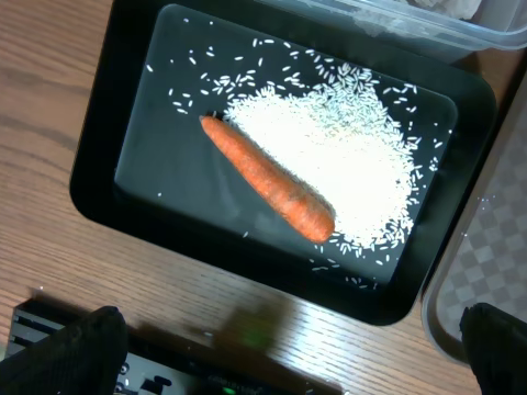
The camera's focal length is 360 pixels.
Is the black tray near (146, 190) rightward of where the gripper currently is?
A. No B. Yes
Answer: A.
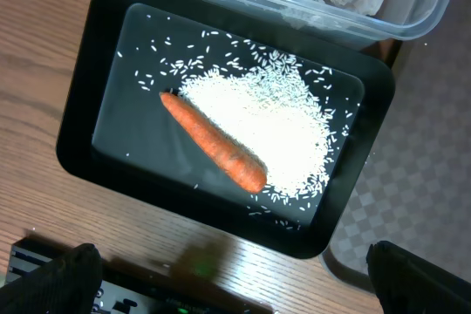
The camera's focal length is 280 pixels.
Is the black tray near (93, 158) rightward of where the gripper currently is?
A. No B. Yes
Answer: A.
